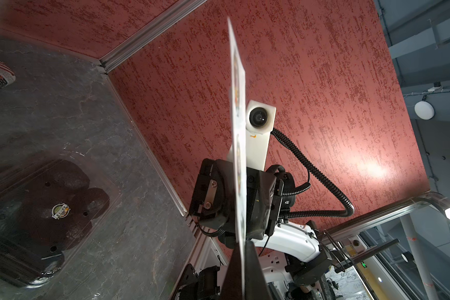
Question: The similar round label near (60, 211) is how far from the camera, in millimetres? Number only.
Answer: 276

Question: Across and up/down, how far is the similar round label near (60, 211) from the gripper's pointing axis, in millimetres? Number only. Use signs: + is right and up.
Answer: -294, -115

